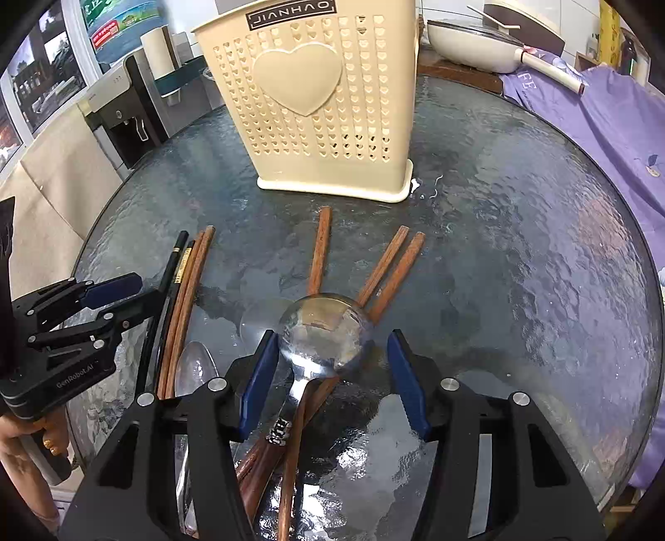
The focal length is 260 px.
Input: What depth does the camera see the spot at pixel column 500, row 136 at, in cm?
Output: Around 23.7 centimeters
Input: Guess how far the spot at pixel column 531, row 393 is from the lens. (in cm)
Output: Around 9.9 centimeters
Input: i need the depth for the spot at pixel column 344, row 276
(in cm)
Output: Around 15.8 centimeters
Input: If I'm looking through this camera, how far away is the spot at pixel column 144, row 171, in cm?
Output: Around 31.5 centimeters
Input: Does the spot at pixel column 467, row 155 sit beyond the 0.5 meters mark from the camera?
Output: No
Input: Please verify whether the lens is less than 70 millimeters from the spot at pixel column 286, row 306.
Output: No
